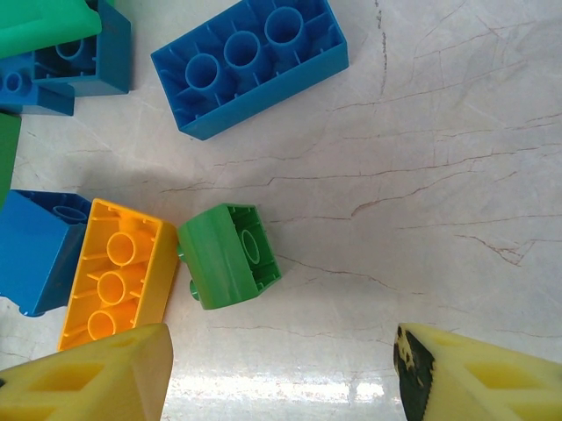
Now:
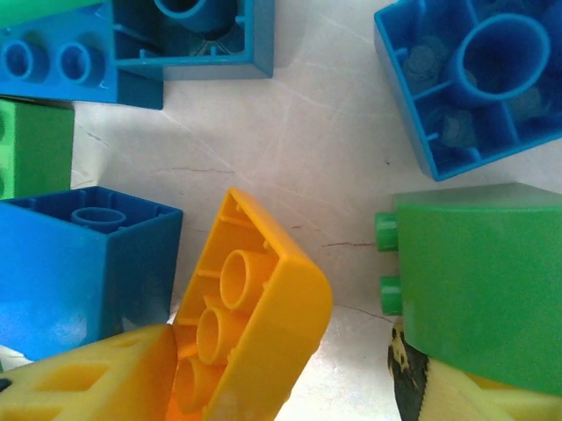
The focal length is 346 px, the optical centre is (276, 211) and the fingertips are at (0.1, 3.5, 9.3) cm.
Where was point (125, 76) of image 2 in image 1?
[43, 91]
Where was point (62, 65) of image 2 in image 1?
[7, 83]
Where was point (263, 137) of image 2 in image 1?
[127, 129]
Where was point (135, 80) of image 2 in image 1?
[51, 94]
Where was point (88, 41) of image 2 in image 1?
[23, 72]
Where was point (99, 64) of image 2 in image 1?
[28, 84]
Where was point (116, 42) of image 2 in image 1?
[35, 71]
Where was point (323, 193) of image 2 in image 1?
[159, 159]
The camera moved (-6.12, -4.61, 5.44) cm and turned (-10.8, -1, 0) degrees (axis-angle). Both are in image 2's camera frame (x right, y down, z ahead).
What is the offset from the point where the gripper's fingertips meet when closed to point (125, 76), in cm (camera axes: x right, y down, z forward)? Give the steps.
In image 1: (43, 91)
Lens distortion: small
Corrected for the turn = (43, 91) rotated by (10.8, 1, 0) degrees = (31, 14)
Parallax in x = 31 - 125 = -94 px
Pixels from centre = 31 - 276 = -245 px
Depth = (focal length * move right - pixels from centre * move ahead) / parallax = (346 * (-6.12) - (-245) * 5.44) / (-94) = (-2117.52 - (-1332.8)) / (-94) = -784.72 / (-94) = 8.3 cm
Right of the camera = (x - centre x) * depth / focal length = (125 - 276) * 8.3 / 346 = -3.6 cm
Down from the camera = (y - centre y) * depth / focal length = (76 - 211) * 8.3 / 346 = -3.2 cm
From the fingertips = (right, down, depth) - fingertips = (-3.6, -3.2, 8.3) - (0.1, 3.5, 9.3) = (-3.7, -6.7, -1.0) cm
If I closed now, would that point be between the fingertips? no
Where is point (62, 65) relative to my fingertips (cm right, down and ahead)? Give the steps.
In image 1: (7, 83)
Lens distortion: small
Corrected for the turn = (7, 83) rotated by (10.8, 1, 0) degrees = (-8, 5)
Parallax in x = -8 - 62 = -70 px
Pixels from centre = -8 - 276 = -284 px
Depth = (focal length * move right - pixels from centre * move ahead) / parallax = (346 * (-6.12) - (-284) * 5.44) / (-70) = (-2117.52 - (-1544.96)) / (-70) = -572.56 / (-70) = 8.2 cm
Right of the camera = (x - centre x) * depth / focal length = (62 - 276) * 8.2 / 346 = -5.1 cm
Down from the camera = (y - centre y) * depth / focal length = (65 - 211) * 8.2 / 346 = -3.5 cm
From the fingertips = (right, down, depth) - fingertips = (-5.1, -3.5, 8.2) - (0.1, 3.5, 9.3) = (-5.2, -7.0, -1.1) cm
If I closed now, would that point be between the fingertips? no
